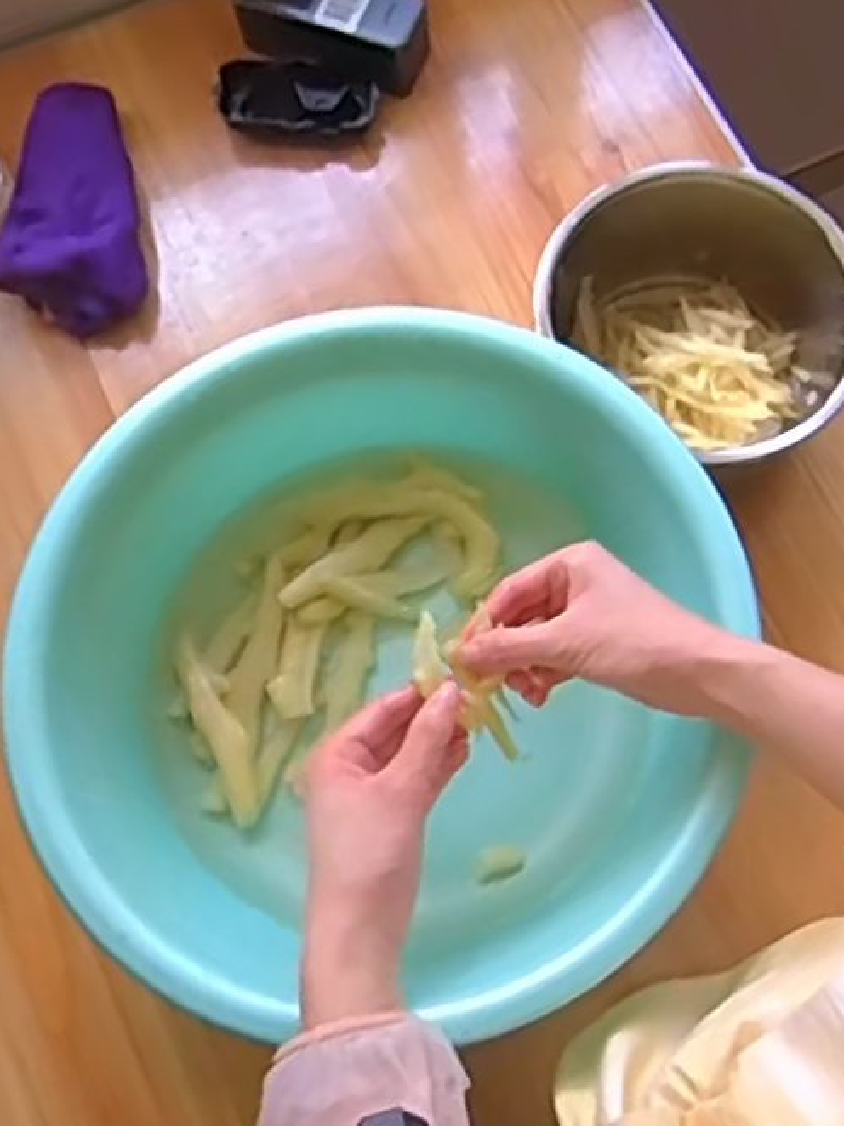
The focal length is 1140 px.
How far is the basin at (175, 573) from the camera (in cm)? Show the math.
Edges: (2, 640), (759, 635)
Actual size ≈ 42.8 cm
Apparent size = √((759 − 2)² + (640 − 635)²) = 757 px
Depth = focal length × actual size / apparent size = 1140 × 42.8 / 757 = 64.5 cm
